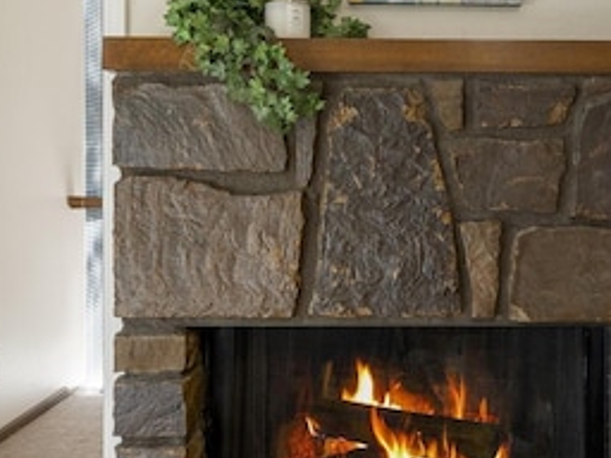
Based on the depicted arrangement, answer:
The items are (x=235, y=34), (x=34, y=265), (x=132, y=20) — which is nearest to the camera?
(x=235, y=34)

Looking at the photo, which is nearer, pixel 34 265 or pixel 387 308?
pixel 387 308

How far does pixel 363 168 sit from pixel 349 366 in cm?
55

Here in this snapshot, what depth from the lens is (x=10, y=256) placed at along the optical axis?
3.58 m

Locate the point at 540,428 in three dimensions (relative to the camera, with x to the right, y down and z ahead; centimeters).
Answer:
(58, 49, 209)

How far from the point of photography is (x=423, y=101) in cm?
182

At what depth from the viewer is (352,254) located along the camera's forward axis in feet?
6.13

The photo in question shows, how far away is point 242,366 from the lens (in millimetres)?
2137

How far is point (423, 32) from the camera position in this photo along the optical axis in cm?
201

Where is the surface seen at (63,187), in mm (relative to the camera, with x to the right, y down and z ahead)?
(-1067, -198, 4035)

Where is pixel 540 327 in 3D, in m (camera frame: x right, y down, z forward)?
(0.57, 0.24, 2.05)

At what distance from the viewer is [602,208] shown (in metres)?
1.80

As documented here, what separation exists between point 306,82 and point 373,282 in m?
0.45

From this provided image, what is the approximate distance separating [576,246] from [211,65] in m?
0.87

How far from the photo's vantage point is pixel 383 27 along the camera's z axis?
79.6 inches

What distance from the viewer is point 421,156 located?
1.82 meters

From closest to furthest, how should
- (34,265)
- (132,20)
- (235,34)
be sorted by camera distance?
(235,34), (132,20), (34,265)

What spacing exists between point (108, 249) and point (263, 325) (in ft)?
1.47

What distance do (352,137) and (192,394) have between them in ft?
2.24

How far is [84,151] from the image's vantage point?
168 inches

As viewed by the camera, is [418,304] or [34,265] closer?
[418,304]

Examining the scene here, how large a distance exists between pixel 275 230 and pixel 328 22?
0.48m

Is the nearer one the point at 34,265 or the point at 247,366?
the point at 247,366
